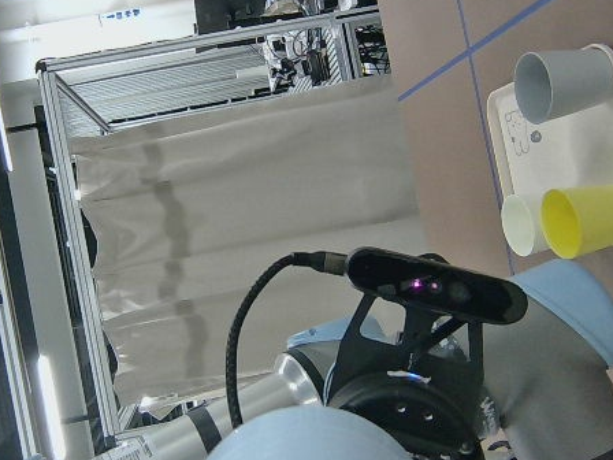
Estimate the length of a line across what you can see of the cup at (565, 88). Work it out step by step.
Real size ~ 6.5 cm
Opposite edges: (554, 51), (573, 111)
Size in pixels = sqrt((573 - 554)**2 + (111 - 51)**2) = 63 px
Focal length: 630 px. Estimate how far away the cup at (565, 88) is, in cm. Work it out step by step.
Depth = focal length * real size / size in pixels = 630 * 6.5 / 63 = 65.0 cm
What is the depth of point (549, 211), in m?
0.70
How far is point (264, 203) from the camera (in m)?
1.95
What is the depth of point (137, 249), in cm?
195.6
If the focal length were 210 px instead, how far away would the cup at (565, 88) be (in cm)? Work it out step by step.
Depth = focal length * real size / size in pixels = 210 * 6.5 / 63 = 21.7 cm
